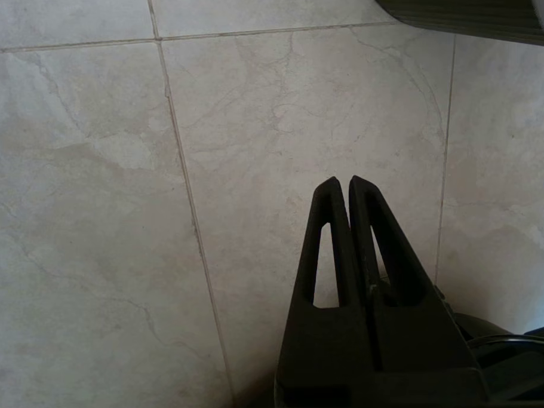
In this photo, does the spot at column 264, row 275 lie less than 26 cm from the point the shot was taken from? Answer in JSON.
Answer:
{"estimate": false}
